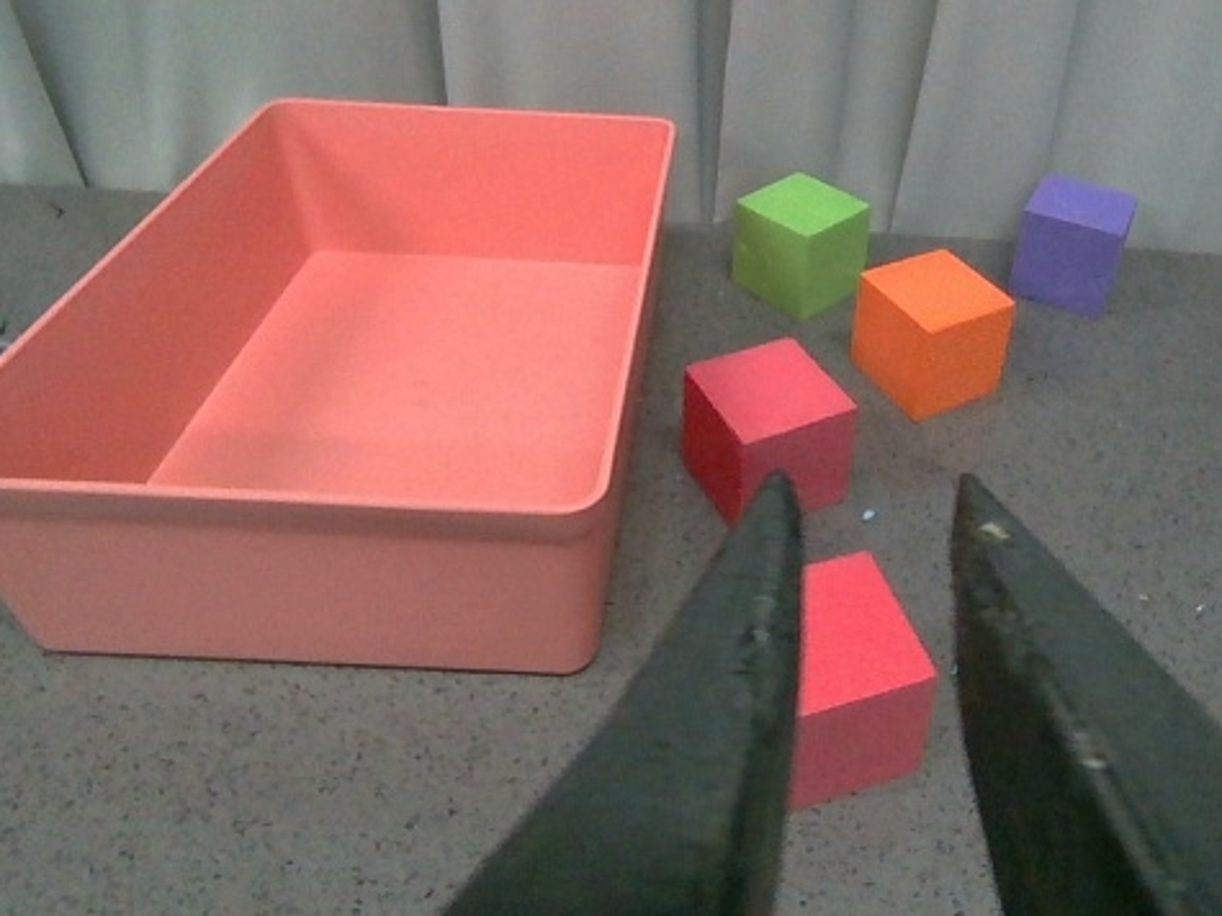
**what is distance between the pink cube at pixel column 865, row 665 and the orange cube at pixel column 935, row 322
I need it in cm.**
22.3 cm

**I need the width of the orange cube at pixel column 935, row 322. I need it in cm.**
9.7 cm

**Let me know the depth of the pink cube at pixel column 865, row 665. I need it in cm.**
35.6 cm

**check: width of the purple cube at pixel column 1071, row 238 < 20 cm? True or false?**
true

